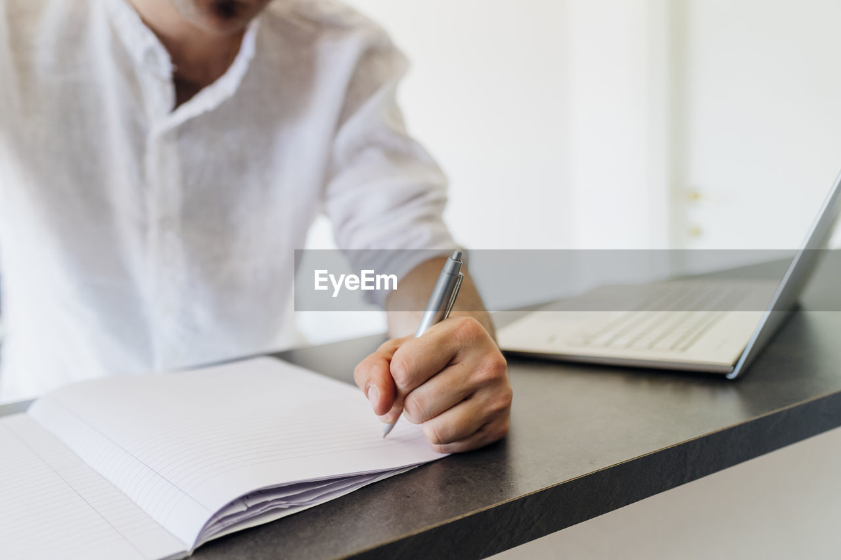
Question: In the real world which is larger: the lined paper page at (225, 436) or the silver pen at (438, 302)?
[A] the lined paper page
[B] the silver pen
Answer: A

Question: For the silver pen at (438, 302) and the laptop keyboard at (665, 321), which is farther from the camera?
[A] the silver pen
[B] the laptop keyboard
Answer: B

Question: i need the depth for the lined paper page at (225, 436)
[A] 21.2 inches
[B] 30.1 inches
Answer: A

